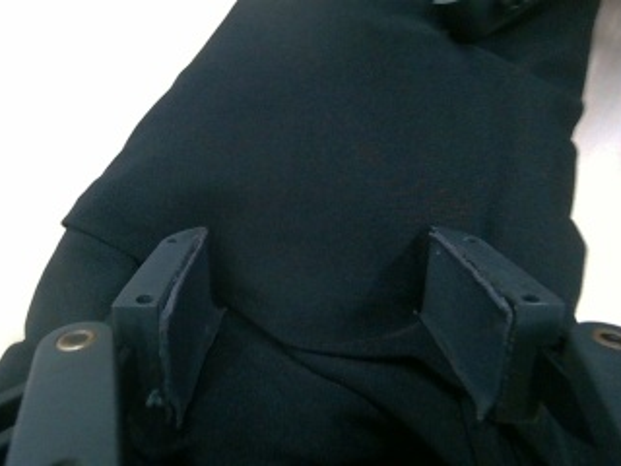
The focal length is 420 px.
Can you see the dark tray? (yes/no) no
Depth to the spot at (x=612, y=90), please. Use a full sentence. Looking through the camera, the spot at (x=612, y=90) is about 20.7 centimetres away.
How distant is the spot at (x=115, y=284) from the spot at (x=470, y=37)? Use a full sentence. The vector from the spot at (x=470, y=37) to the spot at (x=115, y=284) has a length of 18.3 centimetres.
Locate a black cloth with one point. (x=352, y=146)
